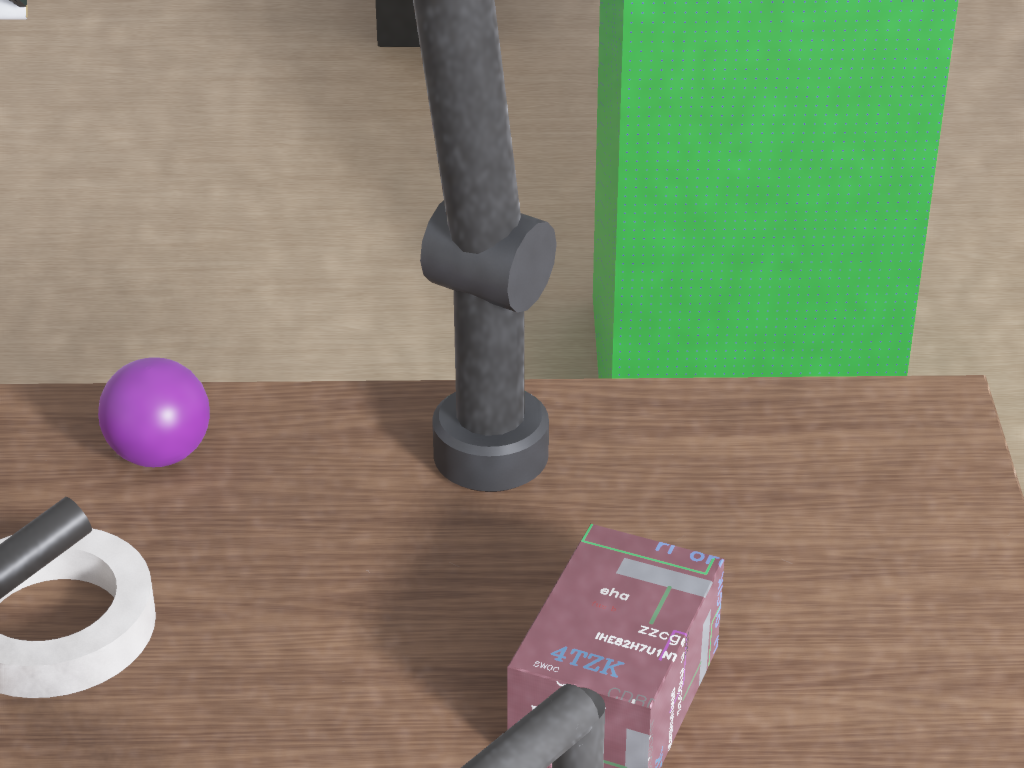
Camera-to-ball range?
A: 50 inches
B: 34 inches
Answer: A
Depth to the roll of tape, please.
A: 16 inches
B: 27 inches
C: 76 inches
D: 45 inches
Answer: D
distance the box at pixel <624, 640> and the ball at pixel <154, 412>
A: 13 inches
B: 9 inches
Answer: A
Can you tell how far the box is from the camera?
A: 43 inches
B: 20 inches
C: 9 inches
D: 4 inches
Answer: A
